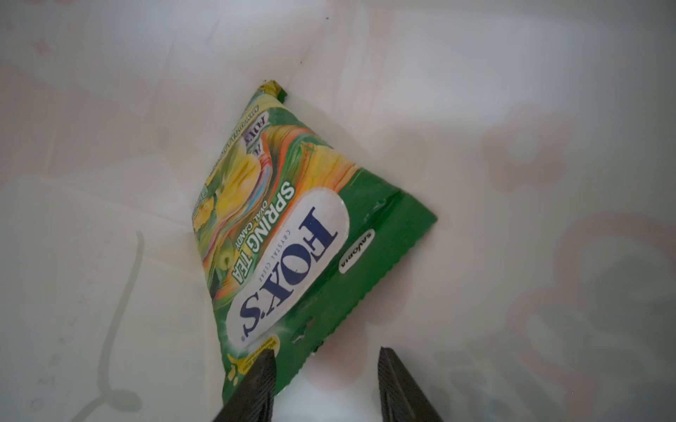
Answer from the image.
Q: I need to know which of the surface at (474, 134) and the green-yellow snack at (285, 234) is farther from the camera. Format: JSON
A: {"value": "green-yellow snack at (285, 234)"}
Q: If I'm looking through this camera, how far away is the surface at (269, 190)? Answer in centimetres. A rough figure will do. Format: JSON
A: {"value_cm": 14}
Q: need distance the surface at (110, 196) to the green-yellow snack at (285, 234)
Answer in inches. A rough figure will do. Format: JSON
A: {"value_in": 6}
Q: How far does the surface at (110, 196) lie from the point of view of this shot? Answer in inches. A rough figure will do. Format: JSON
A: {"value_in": 7}
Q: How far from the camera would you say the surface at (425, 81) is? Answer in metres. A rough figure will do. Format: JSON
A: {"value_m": 0.09}
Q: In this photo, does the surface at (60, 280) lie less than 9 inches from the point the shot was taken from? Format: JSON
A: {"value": true}
